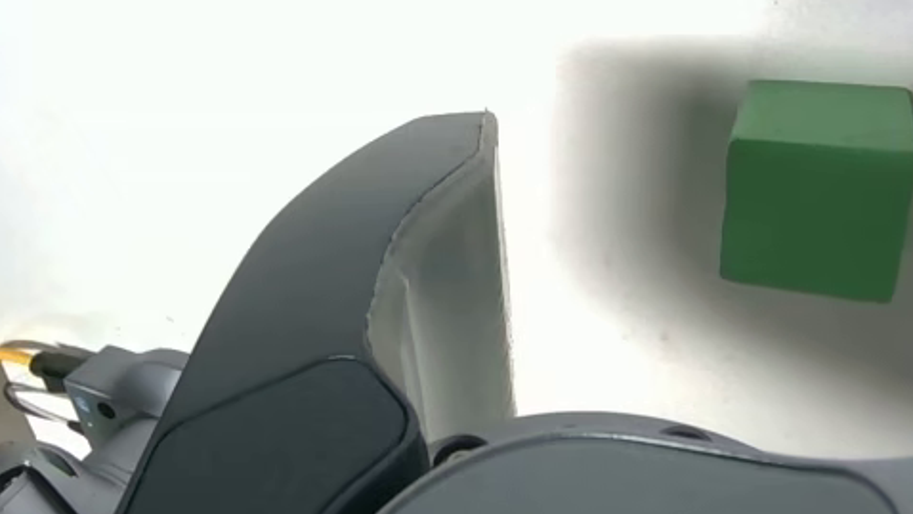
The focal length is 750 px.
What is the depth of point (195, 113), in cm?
28.8
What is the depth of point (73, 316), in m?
0.393
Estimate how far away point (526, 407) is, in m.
0.292
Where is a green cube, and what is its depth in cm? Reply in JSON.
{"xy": [820, 190], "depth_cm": 16.8}
